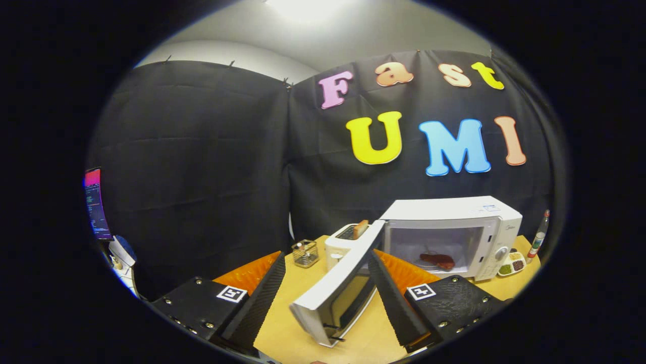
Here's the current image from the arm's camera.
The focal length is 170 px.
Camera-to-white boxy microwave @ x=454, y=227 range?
Estimated at 28.3 cm.
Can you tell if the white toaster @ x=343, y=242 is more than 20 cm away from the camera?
yes
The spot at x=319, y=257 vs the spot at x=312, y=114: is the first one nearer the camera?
yes
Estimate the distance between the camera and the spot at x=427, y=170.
The depth is 68.6 cm.
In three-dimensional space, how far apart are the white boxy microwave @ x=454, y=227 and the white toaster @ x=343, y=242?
My estimate is 30.3 cm.
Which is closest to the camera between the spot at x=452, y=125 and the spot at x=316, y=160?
The spot at x=452, y=125, it seems.
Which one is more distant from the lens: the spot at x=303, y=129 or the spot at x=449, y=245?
The spot at x=303, y=129 is the more distant one.
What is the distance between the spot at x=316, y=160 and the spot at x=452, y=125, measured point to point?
Around 80.7 cm.
